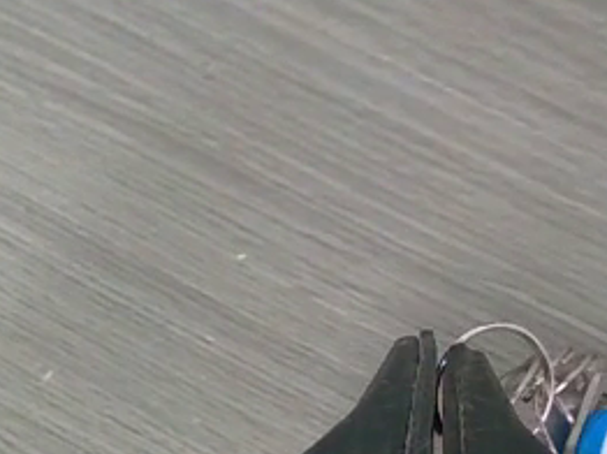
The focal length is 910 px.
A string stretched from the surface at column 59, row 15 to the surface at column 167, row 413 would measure 13 cm.
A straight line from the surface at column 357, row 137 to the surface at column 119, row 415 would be 11 cm long.
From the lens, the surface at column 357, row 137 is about 28 cm away.
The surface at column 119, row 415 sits 26 cm from the camera.
